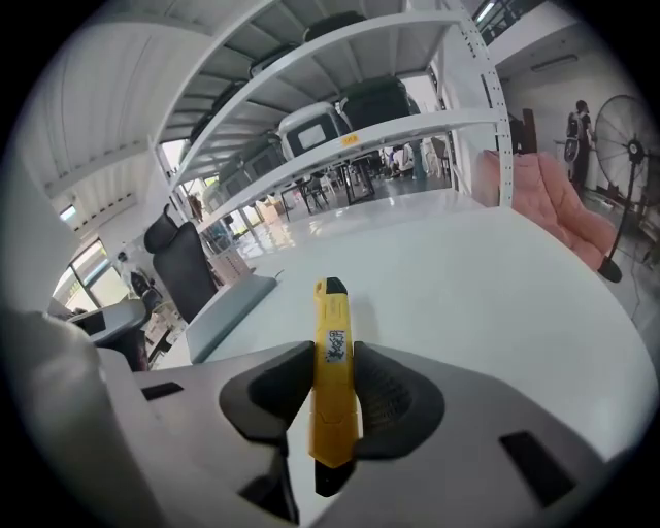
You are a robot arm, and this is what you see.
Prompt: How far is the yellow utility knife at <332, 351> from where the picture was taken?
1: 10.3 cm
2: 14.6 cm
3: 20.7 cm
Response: 1

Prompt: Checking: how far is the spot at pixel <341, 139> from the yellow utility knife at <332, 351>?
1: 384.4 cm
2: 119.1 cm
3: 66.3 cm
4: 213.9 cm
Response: 3

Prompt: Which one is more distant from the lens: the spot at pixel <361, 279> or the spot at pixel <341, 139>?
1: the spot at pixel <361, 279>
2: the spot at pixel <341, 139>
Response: 2

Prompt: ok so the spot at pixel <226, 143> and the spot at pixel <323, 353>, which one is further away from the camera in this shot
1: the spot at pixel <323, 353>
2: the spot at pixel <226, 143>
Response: 2

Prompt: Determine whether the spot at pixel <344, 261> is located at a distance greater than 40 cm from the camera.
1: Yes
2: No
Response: 2

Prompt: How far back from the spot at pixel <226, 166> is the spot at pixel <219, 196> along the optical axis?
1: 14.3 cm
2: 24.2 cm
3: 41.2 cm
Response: 1

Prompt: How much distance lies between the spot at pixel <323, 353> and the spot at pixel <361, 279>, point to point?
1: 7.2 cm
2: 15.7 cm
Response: 2

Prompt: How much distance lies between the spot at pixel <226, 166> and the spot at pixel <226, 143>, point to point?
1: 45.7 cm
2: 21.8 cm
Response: 2

